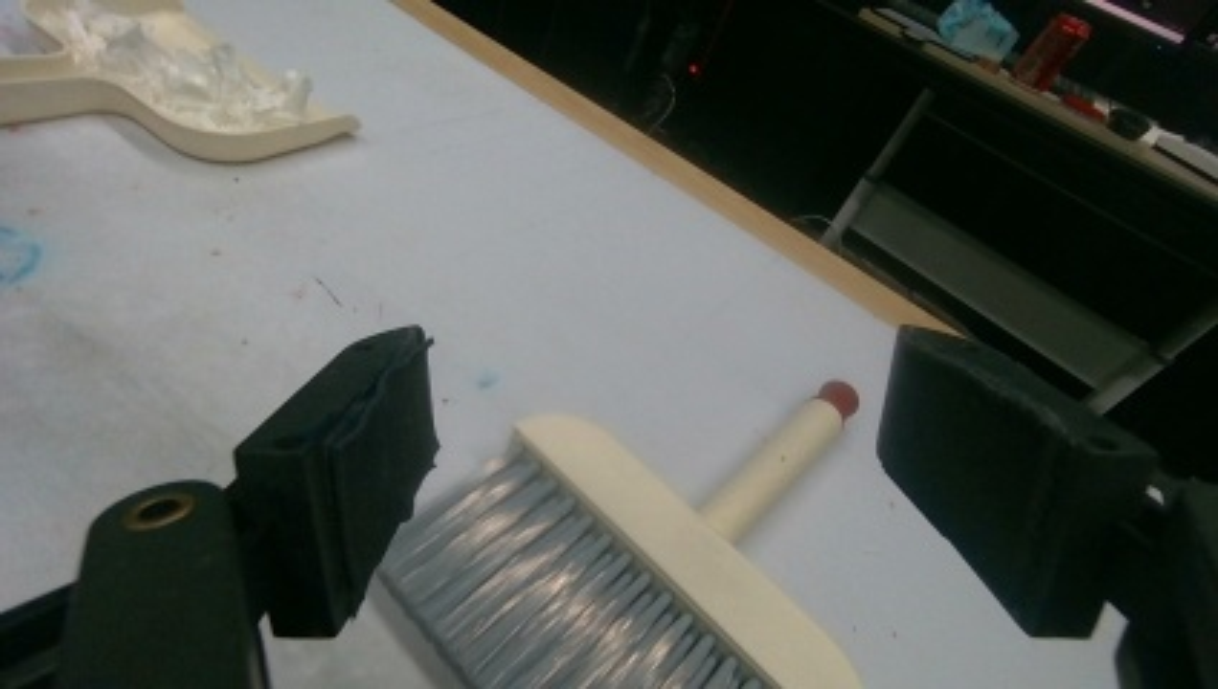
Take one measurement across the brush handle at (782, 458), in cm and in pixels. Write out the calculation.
Real span ~ 2.0 cm
Opposite edges: (766, 442), (798, 475)
Apparent span = sqrt((798 - 766)**2 + (475 - 442)**2) = 46 px
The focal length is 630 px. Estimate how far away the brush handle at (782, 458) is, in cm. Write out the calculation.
Depth = focal length * real span / apparent span = 630 * 2.0 / 46 = 27.4 cm
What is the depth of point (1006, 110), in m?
0.970
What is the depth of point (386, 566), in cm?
19.5
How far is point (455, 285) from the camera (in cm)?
32.3
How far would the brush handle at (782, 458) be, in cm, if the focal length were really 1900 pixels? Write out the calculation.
Depth = focal length * real span / apparent span = 1900 * 2.0 / 46 = 82.6 cm
